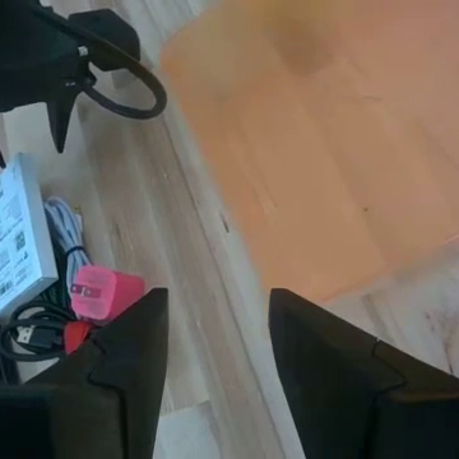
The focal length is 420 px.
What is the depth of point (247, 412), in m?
0.26
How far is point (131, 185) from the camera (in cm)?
33.4
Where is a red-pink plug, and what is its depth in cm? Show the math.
Location: (107, 291)
Opposite edges: (99, 321), (112, 270)
Size in the image = √((112 − 99)² + (321 − 270)²) = 53 px
Actual size ≈ 3.4 cm
Depth = focal length × actual size / size in the image = 420 × 3.4 / 53 = 26.9 cm
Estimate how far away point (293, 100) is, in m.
0.29
